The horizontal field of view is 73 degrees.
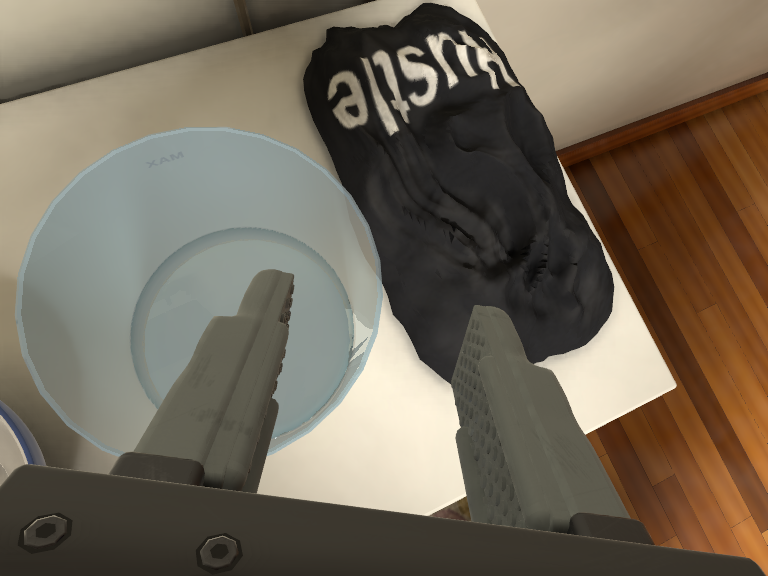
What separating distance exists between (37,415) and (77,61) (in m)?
0.242

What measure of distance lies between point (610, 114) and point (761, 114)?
2.039ft

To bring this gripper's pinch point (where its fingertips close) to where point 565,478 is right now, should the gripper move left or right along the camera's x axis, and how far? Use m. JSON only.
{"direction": "right", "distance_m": 0.033}

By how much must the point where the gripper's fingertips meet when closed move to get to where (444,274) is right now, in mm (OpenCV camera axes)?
(40, -21, 178)

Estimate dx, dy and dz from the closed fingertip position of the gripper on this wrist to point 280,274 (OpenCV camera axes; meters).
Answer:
(-0.026, -0.016, -0.012)

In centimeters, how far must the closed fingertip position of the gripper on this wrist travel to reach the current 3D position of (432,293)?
18.1

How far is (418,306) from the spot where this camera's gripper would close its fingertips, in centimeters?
18.4

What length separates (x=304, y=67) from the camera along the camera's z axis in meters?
0.385

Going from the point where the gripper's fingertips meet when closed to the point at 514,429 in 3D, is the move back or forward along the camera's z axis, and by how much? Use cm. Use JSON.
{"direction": "back", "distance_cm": 5.1}

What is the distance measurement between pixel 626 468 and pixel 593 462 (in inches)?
45.15

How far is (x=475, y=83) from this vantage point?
353mm

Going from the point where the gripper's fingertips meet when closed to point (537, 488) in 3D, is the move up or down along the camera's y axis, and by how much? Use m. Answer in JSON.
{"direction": "down", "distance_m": 0.022}

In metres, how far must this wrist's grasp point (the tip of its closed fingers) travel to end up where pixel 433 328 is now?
0.181

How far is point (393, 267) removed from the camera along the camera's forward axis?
13.42 inches

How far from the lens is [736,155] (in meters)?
1.301

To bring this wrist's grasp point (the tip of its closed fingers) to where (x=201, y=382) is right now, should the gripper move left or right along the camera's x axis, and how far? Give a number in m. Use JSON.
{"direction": "left", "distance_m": 0.031}

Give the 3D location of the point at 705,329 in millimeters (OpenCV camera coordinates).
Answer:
(730, 94, 1183)

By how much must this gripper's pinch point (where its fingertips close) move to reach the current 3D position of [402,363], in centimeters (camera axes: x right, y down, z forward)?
(1.4, 3.8, 19.3)

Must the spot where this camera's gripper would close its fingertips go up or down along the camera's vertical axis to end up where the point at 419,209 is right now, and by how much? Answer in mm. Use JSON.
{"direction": "up", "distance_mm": 63}

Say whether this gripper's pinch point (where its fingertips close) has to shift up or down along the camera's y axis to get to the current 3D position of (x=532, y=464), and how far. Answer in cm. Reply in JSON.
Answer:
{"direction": "down", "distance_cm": 1.9}
